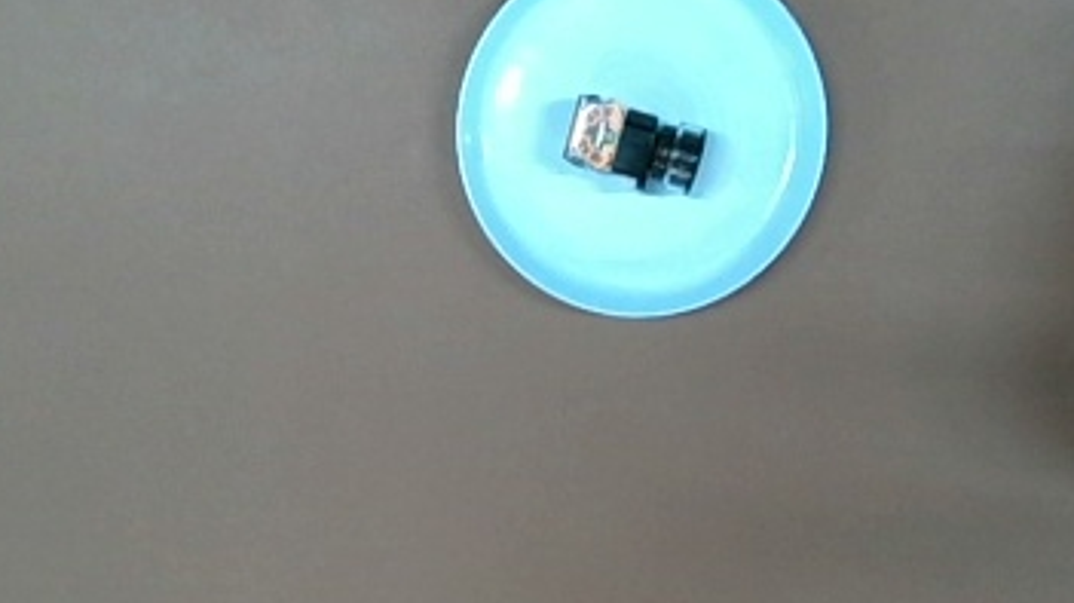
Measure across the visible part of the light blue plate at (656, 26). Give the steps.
Physical size ≈ 18.5 cm
Edges: (457, 130), (824, 130)
Apparent size = 824 − 457 = 367 px
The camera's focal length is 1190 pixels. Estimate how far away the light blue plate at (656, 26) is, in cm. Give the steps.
Distance = focal length × physical size / apparent size = 1190 × 18.5 / 367 = 60.0 cm
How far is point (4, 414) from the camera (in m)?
0.657
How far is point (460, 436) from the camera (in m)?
0.649
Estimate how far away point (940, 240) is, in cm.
62.0
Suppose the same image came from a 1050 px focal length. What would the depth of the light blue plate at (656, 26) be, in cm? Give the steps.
Distance = focal length × physical size / apparent size = 1050 × 18.5 / 367 = 52.9 cm
